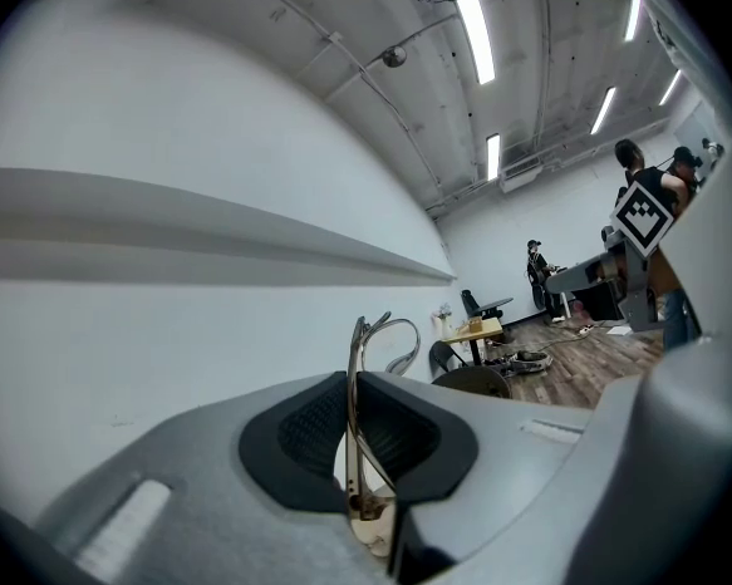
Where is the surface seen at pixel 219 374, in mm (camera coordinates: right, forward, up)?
(-350, 365, -207)

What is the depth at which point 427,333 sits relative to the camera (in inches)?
66.54

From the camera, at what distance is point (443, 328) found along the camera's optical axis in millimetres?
1907

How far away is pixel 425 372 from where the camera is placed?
1.376 metres

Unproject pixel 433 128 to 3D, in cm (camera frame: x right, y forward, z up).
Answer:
(103.0, 211.1, 233.9)

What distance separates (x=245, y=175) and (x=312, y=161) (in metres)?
0.426

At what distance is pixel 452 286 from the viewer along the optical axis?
12.681 feet

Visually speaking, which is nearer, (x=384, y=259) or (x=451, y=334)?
(x=384, y=259)

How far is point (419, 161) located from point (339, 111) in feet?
5.078

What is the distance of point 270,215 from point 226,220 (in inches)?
4.78

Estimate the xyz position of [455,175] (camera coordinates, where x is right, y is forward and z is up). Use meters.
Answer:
(1.857, 3.277, 2.352)

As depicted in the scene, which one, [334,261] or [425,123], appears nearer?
[334,261]

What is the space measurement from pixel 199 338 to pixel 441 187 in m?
4.218

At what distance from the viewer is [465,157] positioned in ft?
9.257

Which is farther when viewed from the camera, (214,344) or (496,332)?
(496,332)

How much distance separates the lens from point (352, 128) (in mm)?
1623

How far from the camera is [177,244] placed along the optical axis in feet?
1.134

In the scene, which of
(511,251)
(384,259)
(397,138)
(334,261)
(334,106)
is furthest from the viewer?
(511,251)

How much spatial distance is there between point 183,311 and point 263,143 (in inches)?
23.47

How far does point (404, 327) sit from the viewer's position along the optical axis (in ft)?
4.302

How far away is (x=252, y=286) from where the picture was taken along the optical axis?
1.679 ft

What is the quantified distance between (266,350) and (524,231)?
5.451 m

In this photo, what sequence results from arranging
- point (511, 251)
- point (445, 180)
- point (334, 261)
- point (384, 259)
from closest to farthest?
point (334, 261) < point (384, 259) < point (445, 180) < point (511, 251)
